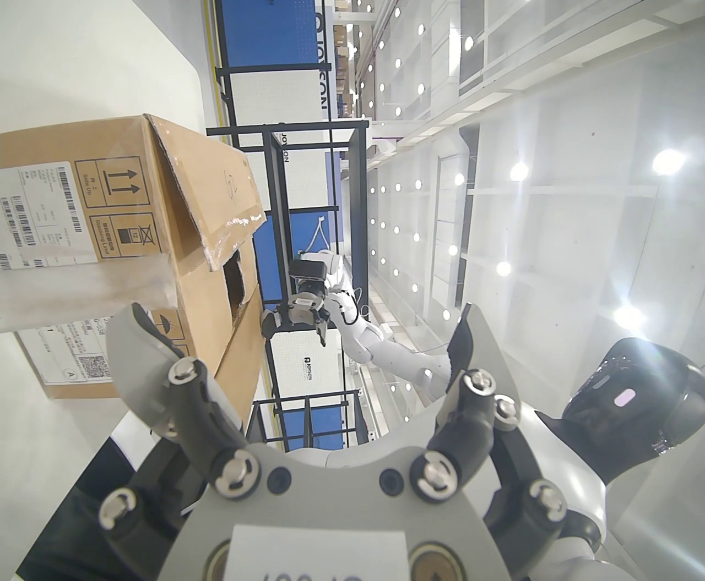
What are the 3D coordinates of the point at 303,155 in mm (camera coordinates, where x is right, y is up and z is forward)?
(-357, 1510, 2826)

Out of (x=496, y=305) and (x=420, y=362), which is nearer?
(x=420, y=362)

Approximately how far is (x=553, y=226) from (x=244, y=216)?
5.092 m

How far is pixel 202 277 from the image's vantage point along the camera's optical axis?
26.0 centimetres

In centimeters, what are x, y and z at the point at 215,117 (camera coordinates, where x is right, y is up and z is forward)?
(-117.4, 171.8, 246.4)

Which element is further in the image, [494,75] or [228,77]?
[494,75]

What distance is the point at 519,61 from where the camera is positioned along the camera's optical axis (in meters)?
3.377

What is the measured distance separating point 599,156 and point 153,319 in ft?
16.985

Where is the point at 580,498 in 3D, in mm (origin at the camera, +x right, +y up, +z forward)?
(350, -292, 341)

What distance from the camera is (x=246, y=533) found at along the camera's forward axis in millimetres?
47

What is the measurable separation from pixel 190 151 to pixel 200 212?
0.189ft

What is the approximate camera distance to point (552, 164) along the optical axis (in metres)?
3.776

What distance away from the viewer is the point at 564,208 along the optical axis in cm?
376.9

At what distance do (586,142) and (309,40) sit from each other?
151.70 inches

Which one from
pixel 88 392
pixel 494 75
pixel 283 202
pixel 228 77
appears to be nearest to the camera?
pixel 88 392

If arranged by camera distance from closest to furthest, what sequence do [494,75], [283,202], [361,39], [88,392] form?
[88,392], [283,202], [494,75], [361,39]

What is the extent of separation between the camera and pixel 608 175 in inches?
127.84

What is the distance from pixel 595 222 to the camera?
349.7 cm

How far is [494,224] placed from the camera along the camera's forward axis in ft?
15.252

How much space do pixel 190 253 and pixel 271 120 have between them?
3088mm

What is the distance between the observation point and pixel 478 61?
3.857m

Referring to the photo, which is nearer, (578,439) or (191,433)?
(191,433)

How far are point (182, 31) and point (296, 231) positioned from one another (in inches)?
75.80
